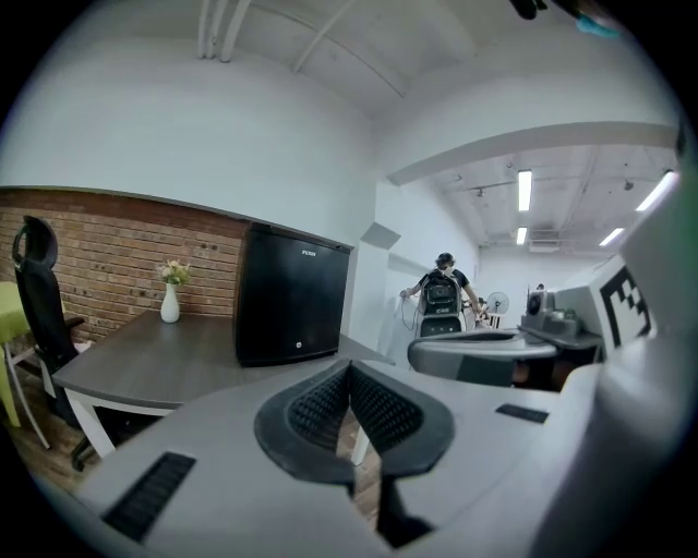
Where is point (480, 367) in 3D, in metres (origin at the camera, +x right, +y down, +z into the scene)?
(0.075, 0.052, 0.072)

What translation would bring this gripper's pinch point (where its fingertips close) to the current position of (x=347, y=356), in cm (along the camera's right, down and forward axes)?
(-1.4, 31.7, 61.3)

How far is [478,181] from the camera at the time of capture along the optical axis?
2.301 metres

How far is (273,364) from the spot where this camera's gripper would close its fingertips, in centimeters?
58.5

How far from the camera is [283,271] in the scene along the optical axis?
543mm

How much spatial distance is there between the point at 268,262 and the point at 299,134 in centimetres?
131.0

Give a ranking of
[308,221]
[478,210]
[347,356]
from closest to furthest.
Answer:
1. [347,356]
2. [308,221]
3. [478,210]

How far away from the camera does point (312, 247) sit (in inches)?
23.92

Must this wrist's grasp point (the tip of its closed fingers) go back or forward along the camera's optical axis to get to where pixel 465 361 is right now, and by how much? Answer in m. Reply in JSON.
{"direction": "back", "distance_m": 0.031}

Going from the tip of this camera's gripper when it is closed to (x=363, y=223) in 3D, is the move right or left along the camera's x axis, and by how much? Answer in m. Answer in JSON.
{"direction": "right", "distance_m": 0.128}

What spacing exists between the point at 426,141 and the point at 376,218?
839mm

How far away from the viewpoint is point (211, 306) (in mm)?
925

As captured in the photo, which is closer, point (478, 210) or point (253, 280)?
point (253, 280)

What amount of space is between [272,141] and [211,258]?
982 millimetres

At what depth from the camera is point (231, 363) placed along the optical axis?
1.586 ft

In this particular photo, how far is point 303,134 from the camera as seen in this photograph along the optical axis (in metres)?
1.126

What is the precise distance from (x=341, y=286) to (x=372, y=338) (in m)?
1.138

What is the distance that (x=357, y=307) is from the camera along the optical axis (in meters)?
1.497

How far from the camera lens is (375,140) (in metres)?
1.603

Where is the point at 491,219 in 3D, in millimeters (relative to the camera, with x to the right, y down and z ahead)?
(3683, -1501, 3355)

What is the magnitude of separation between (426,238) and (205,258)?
2772mm

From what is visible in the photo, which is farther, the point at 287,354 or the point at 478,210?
the point at 478,210

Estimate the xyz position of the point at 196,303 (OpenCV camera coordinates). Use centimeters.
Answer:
(-101.6, 17.5, 86.8)

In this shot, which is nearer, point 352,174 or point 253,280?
point 253,280

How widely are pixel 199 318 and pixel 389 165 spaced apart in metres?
2.019

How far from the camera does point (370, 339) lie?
5.329 feet

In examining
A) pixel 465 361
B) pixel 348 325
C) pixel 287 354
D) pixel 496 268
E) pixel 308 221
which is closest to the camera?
pixel 465 361
